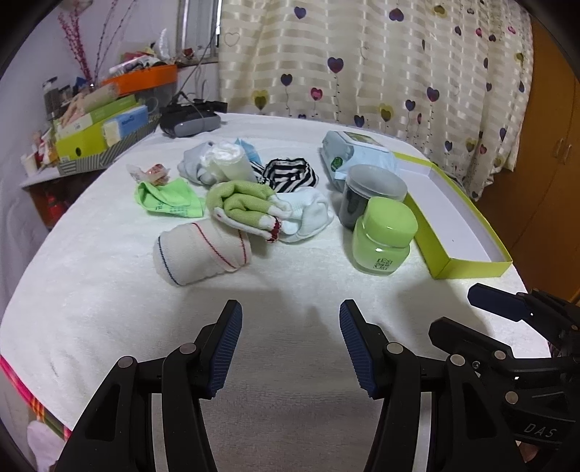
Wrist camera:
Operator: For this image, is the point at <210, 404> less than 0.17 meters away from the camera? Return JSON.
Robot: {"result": true}
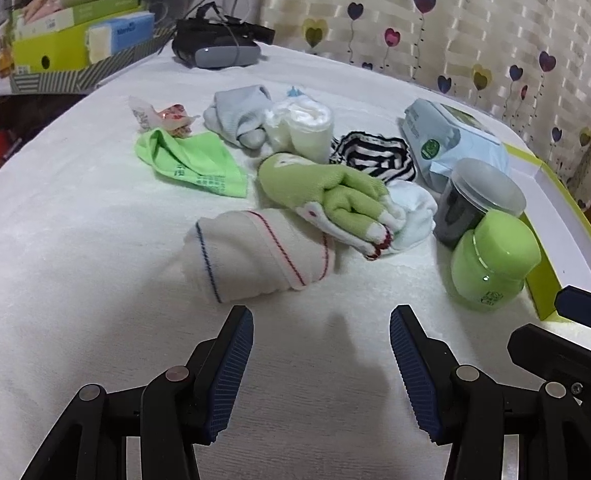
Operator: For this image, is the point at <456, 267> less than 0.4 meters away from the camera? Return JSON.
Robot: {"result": true}
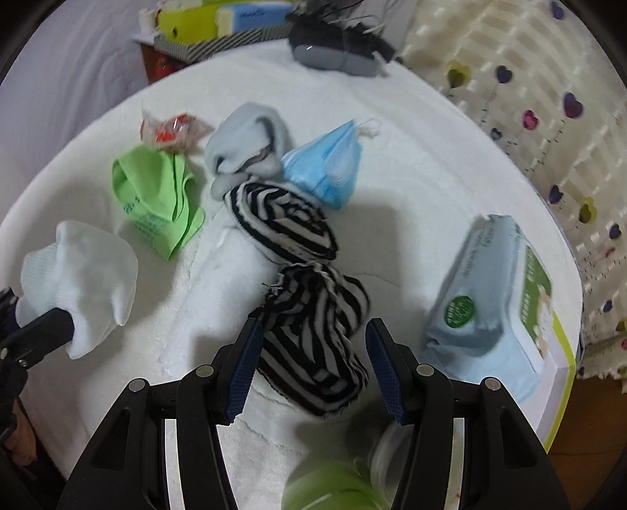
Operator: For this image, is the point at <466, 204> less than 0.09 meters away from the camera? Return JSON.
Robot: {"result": false}
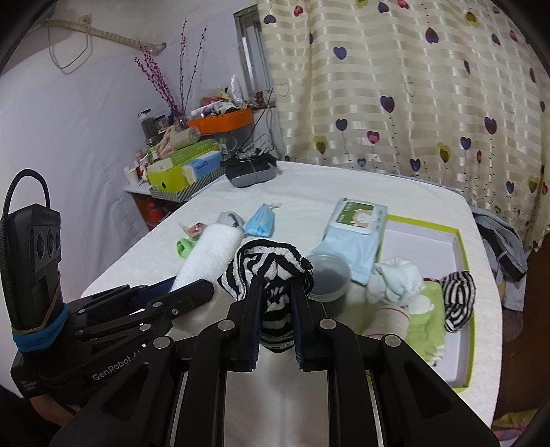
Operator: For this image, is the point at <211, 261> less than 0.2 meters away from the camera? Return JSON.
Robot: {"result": true}
